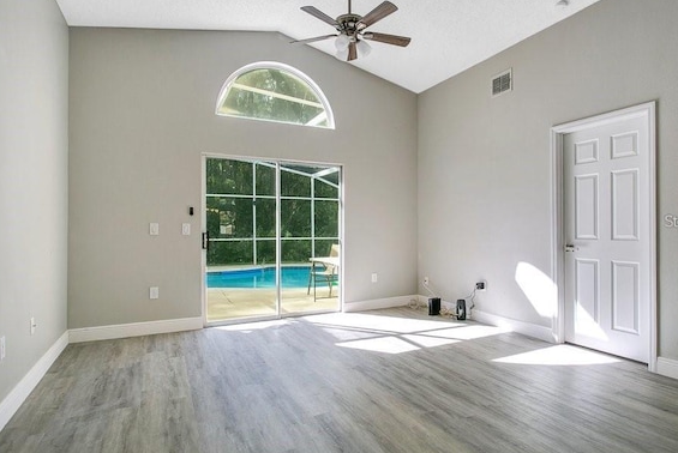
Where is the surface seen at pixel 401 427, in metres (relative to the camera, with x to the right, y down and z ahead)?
(0.39, 1.24, 2.49)

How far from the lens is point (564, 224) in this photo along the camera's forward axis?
4.18m

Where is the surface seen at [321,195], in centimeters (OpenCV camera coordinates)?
(-25, -44, 573)

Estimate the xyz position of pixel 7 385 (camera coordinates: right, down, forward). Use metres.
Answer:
(-2.18, 1.05, 2.74)

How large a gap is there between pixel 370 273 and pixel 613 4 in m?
4.18

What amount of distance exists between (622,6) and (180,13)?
4.39m

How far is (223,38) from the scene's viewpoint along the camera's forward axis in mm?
5038

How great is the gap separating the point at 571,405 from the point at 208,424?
2436mm

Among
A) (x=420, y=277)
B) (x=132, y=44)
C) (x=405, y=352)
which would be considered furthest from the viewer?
(x=420, y=277)

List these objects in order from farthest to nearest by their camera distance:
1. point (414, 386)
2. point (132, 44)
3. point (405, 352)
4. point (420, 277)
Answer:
1. point (420, 277)
2. point (132, 44)
3. point (405, 352)
4. point (414, 386)

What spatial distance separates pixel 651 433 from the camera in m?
2.35

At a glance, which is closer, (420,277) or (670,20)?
(670,20)

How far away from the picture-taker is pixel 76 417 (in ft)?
8.96

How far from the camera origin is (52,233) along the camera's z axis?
3826 millimetres

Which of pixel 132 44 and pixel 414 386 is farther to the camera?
pixel 132 44

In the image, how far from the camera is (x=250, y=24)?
493 cm

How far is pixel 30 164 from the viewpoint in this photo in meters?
3.21

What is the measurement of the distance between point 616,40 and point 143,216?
514 cm

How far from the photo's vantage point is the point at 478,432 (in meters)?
2.41

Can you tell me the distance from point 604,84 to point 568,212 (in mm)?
1286

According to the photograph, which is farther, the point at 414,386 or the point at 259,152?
the point at 259,152

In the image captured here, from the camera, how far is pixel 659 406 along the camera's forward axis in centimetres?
268

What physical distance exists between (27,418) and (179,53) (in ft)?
12.9
